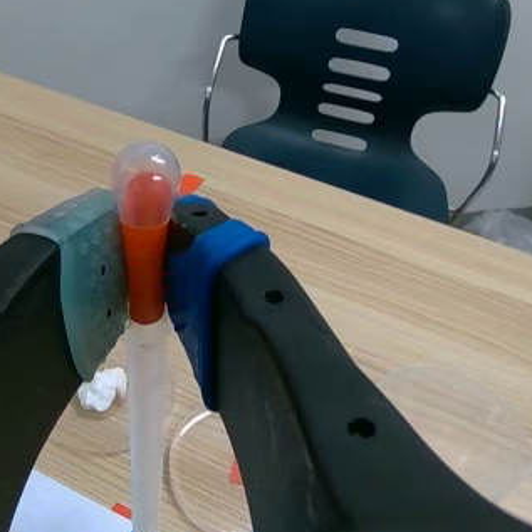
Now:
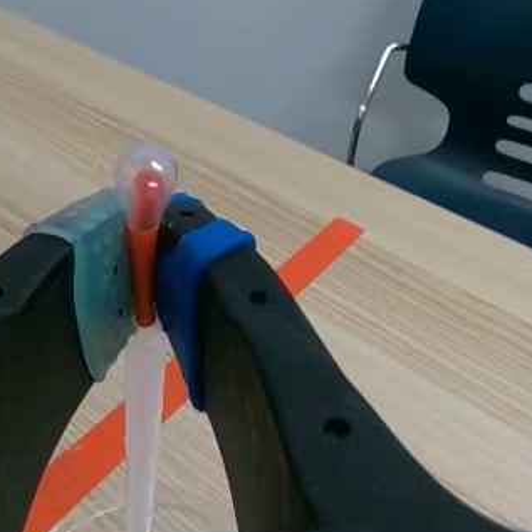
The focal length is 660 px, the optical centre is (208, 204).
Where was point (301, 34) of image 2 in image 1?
[153, 31]
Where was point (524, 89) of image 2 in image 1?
[332, 62]
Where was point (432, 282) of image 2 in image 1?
[248, 205]
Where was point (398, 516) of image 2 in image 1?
on the gripper
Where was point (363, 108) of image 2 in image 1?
[209, 89]
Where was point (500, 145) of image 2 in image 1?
[321, 107]
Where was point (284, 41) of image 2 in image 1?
[140, 38]
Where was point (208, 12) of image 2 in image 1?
[73, 19]
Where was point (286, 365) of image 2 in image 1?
on the gripper
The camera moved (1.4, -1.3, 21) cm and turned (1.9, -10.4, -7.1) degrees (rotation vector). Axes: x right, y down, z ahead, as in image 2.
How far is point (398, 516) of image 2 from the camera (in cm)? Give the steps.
Same point in image 1: it moves with the camera, so can't triangulate
Depth by eye ≈ 5.5 cm
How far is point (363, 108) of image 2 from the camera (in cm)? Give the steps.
Same point in image 1: (209, 89)
Lens distortion: small
With the camera's turn undone = (209, 89) rotated by (-1.9, 10.4, 7.1) degrees = (343, 118)
Disparity in x = 343 - 363 = -20 px
Pixels from centre = 343 - 208 = 135 px
Depth = (focal length · move right - pixels from centre · move ahead) / disparity = (660 · 1.4 - 135 · 21) / (-20) = (924 - 2835) / (-20) = -1911 / (-20) = 95.5 cm
